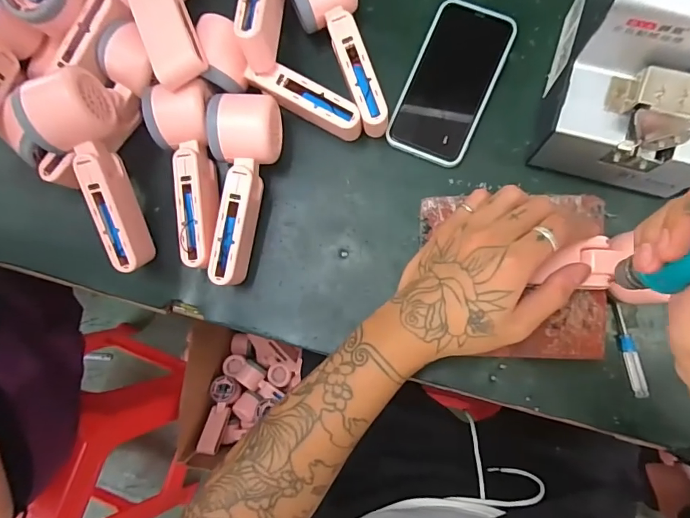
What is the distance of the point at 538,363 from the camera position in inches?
15.06

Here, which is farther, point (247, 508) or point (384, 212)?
point (384, 212)

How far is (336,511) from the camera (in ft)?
1.71

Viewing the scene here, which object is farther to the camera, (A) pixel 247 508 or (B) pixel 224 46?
(B) pixel 224 46

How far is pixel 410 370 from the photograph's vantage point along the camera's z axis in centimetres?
32.5

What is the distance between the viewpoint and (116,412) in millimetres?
830

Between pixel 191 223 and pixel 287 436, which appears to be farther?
pixel 191 223

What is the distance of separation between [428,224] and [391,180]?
6.8 centimetres

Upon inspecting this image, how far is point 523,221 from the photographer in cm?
30.7

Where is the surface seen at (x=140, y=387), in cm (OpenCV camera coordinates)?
(-39.6, 25.1, 88.3)

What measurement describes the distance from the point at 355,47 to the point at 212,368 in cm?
80.4

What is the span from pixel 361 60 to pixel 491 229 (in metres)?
0.19

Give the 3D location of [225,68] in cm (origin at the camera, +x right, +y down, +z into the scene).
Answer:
(-10.5, -16.8, 40.9)

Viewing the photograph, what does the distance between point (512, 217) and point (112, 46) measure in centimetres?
37.6

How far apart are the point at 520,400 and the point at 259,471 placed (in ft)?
0.74

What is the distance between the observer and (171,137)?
16.04 inches

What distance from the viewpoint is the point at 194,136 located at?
1.348 feet

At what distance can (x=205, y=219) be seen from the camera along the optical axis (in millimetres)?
399

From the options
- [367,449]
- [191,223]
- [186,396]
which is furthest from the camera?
[186,396]

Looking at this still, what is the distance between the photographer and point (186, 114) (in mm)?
403

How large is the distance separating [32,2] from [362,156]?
11.99 inches

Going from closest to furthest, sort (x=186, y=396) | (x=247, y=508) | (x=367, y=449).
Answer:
(x=247, y=508), (x=367, y=449), (x=186, y=396)

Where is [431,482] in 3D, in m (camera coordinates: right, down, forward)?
(0.115, 0.294, 0.575)
